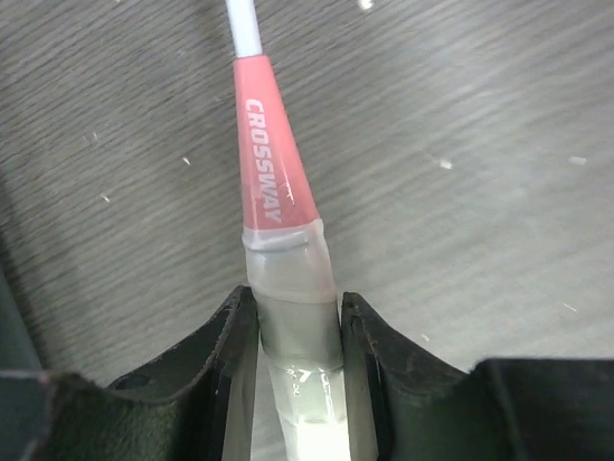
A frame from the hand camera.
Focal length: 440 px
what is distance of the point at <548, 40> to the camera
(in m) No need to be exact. 0.15
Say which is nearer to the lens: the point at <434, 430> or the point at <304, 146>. point at <434, 430>
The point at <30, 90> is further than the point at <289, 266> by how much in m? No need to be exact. 0.02
